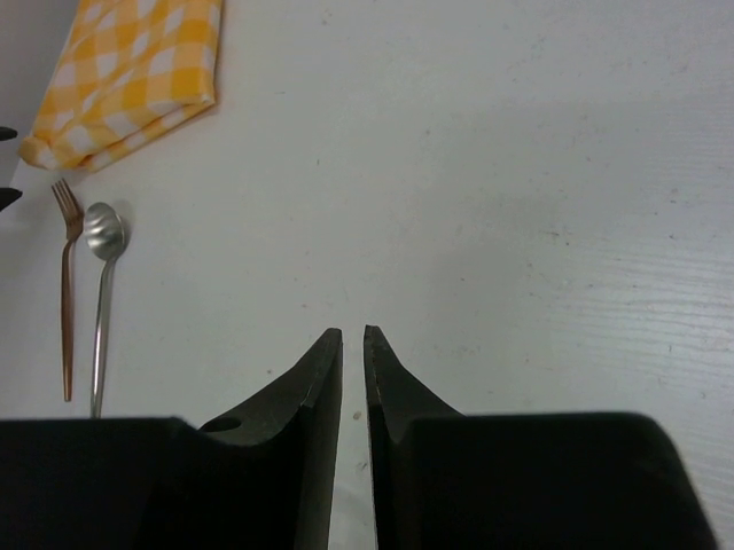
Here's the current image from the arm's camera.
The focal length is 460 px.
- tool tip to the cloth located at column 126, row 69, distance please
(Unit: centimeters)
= 41.2
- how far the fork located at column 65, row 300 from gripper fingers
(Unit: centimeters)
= 38.4
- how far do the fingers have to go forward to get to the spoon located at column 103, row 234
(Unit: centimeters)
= 19.9
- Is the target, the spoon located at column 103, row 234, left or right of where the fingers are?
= left
